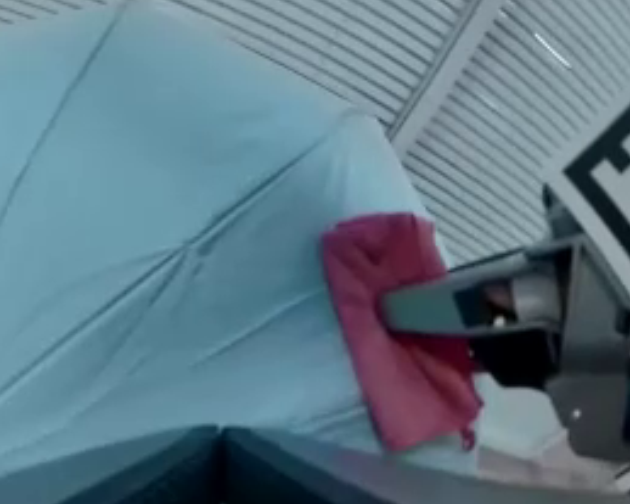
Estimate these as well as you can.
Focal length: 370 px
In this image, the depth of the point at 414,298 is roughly 222 millimeters.
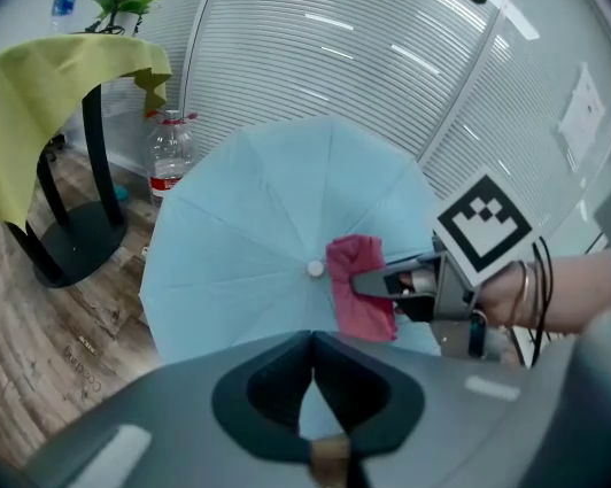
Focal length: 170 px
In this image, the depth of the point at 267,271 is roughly 250 millimeters.
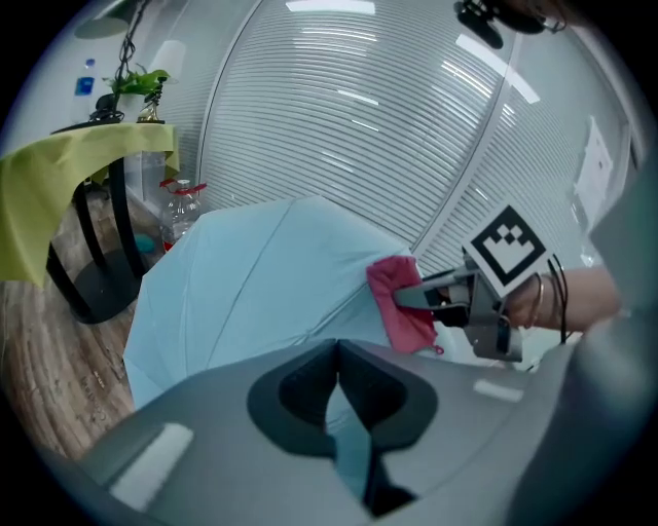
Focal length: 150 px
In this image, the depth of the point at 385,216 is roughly 551 millimeters.
